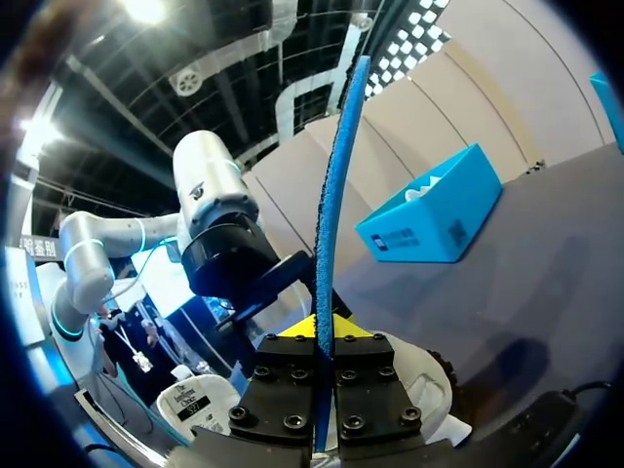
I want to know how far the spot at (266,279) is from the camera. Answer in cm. 18.6 cm
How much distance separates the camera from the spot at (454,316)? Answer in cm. 22.1 cm
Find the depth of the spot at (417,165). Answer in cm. 203.0 cm
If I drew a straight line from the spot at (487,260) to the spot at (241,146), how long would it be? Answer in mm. 6091 mm
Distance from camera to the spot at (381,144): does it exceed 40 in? Yes
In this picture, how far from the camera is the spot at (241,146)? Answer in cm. 503.7 cm
